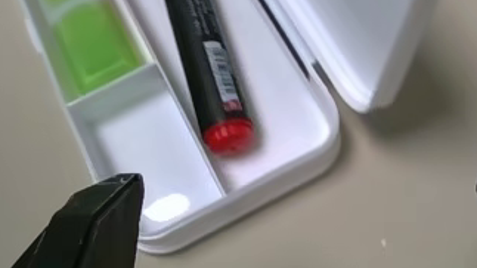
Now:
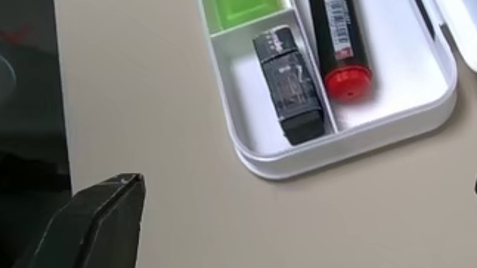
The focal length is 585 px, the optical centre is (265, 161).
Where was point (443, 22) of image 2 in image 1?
[315, 61]
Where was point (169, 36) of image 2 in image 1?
[20, 107]
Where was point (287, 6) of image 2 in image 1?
[148, 61]
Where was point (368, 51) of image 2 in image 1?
[247, 99]
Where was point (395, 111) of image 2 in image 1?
[287, 160]
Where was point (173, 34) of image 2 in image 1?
[24, 105]
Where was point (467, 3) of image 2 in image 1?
[336, 40]
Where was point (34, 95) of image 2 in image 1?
out of view
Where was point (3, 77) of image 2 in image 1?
out of view
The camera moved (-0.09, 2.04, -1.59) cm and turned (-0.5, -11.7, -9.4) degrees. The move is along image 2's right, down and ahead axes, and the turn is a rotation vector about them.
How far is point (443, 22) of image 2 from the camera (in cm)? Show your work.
Match in image 1: (315, 61)
Lens distortion: small
Without the rotation = (315, 61) rotated by (0.5, 11.7, 9.4) degrees = (456, 71)
Disparity in y = 71 - 22 = 49 px
Pixels from centre = 71 - 161 = -90 px
Depth = (focal length * move down - pixels from centre * move ahead) / disparity = (585 * 2.04 - (-90) * (-1.59)) / 49 = (1193.4 - 143.1) / 49 = 1050.3 / 49 = 21.4 cm
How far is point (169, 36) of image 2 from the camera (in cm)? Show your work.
Match in image 1: (20, 107)
Lens distortion: small
Without the rotation = (20, 107) rotated by (0.5, 11.7, 9.4) degrees = (162, 78)
Disparity in y = 78 - 36 = 42 px
Pixels from centre = 78 - 161 = -83 px
Depth = (focal length * move down - pixels from centre * move ahead) / disparity = (585 * 2.04 - (-83) * (-1.59)) / 42 = (1193.4 - 131.97) / 42 = 1061.43 / 42 = 25.3 cm
